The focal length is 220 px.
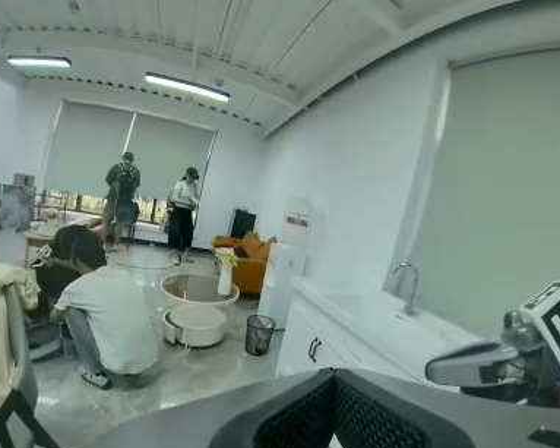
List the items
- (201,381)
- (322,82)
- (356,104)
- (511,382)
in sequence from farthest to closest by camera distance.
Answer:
(322,82) → (356,104) → (201,381) → (511,382)

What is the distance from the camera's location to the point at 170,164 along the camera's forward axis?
15.983ft

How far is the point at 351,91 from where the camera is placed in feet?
7.546

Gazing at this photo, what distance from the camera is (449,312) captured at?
93.9 centimetres

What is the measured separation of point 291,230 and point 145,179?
161.53 inches

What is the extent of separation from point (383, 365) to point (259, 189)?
443.5 centimetres

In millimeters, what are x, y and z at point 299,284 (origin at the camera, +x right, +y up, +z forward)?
(100, -339, 1209)

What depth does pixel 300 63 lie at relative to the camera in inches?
102.75

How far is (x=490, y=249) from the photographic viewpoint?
2.716 feet

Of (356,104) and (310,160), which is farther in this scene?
(310,160)

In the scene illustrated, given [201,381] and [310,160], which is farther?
[310,160]

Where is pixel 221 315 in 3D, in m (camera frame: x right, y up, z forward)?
(-0.536, -0.777, 1.848)

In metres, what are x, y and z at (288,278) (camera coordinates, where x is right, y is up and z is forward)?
(0.078, -0.544, 2.169)

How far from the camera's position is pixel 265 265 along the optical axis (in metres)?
2.828

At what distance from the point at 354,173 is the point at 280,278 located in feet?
3.997

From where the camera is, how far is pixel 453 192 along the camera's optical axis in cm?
111.5

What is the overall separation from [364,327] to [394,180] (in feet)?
3.595

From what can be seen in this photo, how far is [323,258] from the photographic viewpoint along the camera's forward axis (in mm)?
1998

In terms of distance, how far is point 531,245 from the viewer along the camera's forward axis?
0.633 meters

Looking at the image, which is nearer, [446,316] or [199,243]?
[446,316]

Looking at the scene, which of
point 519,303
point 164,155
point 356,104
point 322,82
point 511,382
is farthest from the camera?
point 164,155

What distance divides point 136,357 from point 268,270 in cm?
147.6

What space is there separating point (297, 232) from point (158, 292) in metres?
1.859
